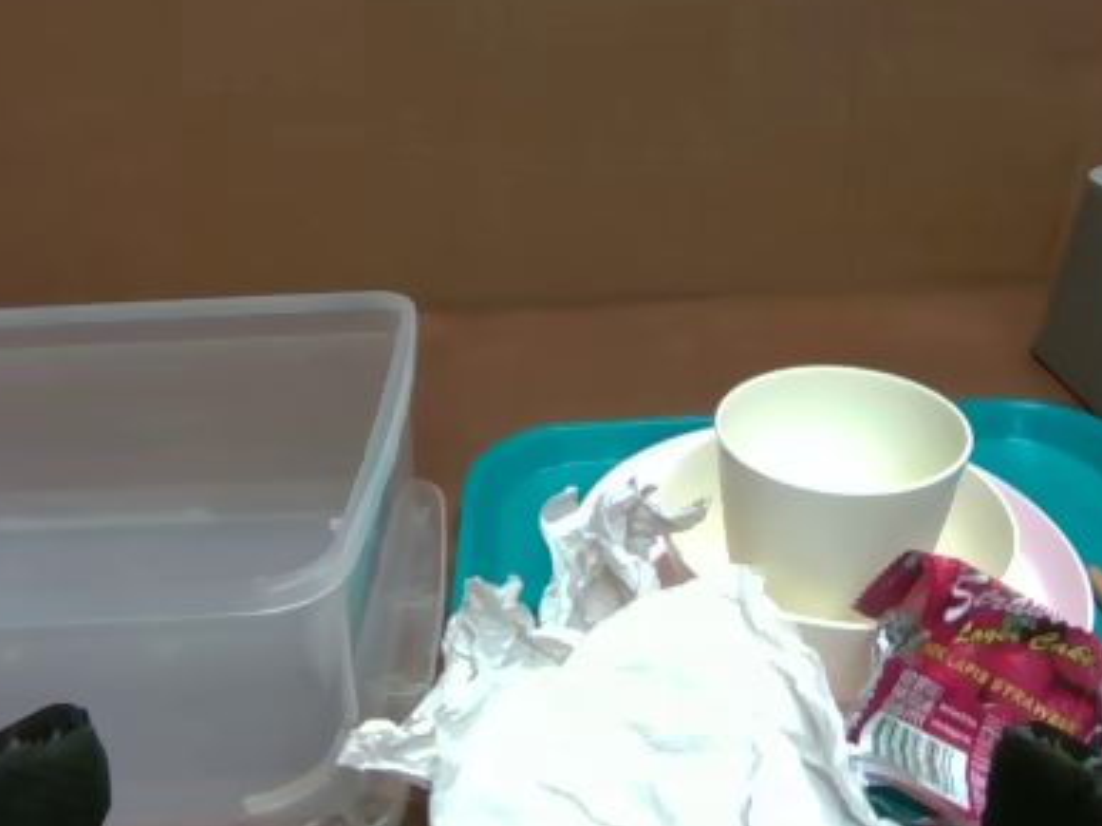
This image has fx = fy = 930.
Using clock directions with 12 straight ahead, is the red snack wrapper nearer 3 o'clock or 9 o'clock for someone in front of the camera facing it?
A: 9 o'clock
B: 3 o'clock
Answer:
A: 9 o'clock
Cropping away the lower part of the picture bit by bit, which of the white cup or the red snack wrapper is the last to remain?
A: the red snack wrapper
B: the white cup
Answer:
B: the white cup
